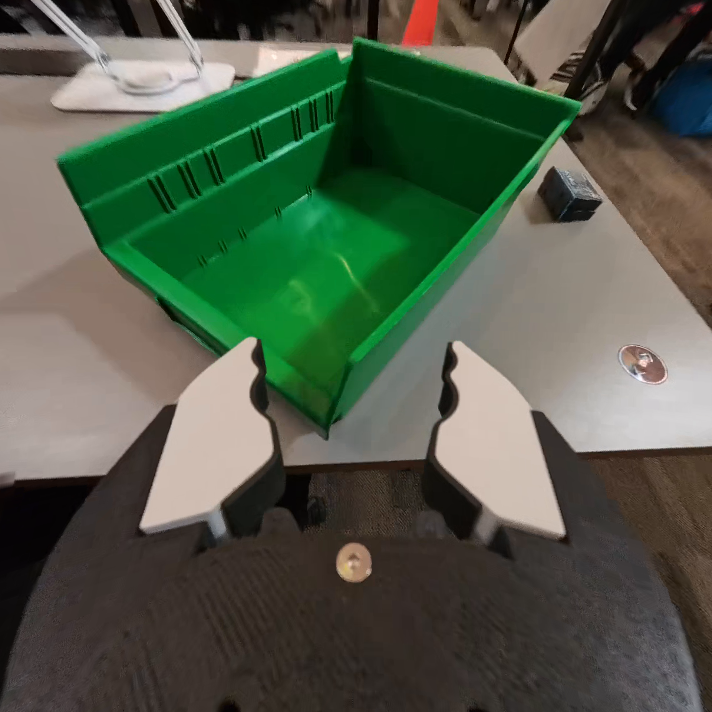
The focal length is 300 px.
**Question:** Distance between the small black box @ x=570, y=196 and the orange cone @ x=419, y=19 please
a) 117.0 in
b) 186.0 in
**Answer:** a) 117.0 in

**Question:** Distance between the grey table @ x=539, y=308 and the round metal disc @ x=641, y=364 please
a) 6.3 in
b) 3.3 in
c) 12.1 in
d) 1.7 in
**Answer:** b) 3.3 in

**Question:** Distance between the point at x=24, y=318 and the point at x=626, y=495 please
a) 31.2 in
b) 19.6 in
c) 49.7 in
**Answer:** c) 49.7 in

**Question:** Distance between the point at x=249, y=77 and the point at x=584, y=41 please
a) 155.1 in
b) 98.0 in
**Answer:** b) 98.0 in

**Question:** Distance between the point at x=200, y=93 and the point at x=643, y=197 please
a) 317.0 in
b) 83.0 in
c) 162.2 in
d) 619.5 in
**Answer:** b) 83.0 in

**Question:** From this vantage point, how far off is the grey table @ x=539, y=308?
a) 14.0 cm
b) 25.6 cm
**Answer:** b) 25.6 cm

